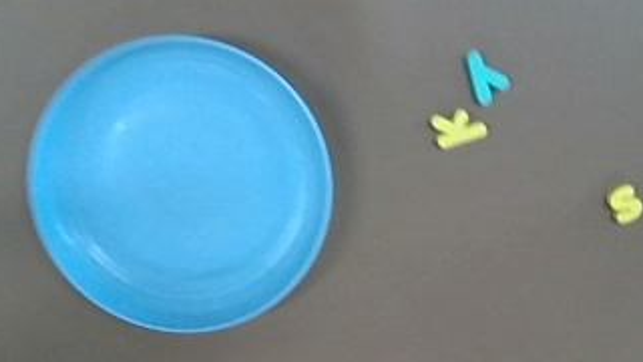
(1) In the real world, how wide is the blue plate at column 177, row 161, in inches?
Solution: 7.8 in
